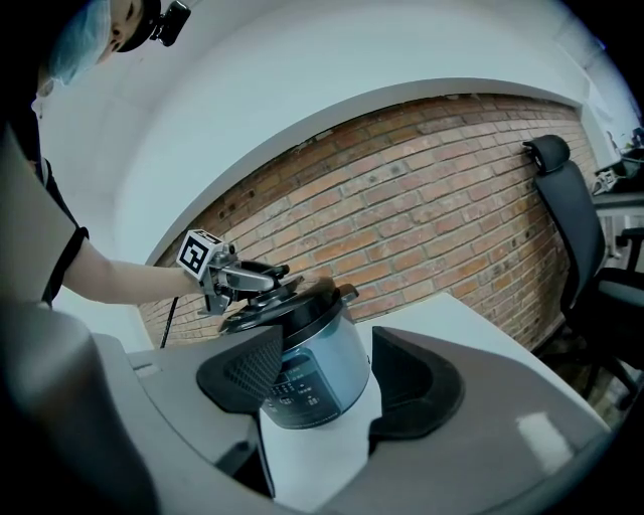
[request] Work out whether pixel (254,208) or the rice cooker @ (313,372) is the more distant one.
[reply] pixel (254,208)
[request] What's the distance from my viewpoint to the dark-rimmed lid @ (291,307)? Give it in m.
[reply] 0.202 meters
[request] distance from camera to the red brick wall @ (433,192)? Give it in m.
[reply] 0.430 meters
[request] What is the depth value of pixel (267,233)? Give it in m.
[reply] 0.575 meters
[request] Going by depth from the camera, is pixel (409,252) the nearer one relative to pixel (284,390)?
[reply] no
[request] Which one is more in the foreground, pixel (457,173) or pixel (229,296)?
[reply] pixel (229,296)
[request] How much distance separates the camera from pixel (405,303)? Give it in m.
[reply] 0.483 meters
